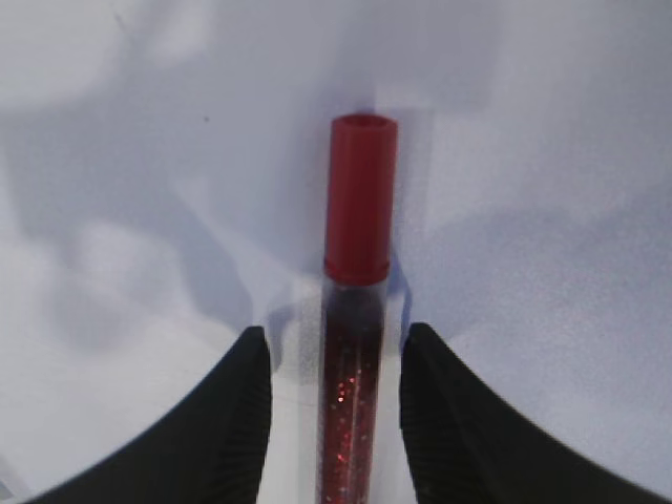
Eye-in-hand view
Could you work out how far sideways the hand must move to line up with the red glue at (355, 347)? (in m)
0.005 metres right.
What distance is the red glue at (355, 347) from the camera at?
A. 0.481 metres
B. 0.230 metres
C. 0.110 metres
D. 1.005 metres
C
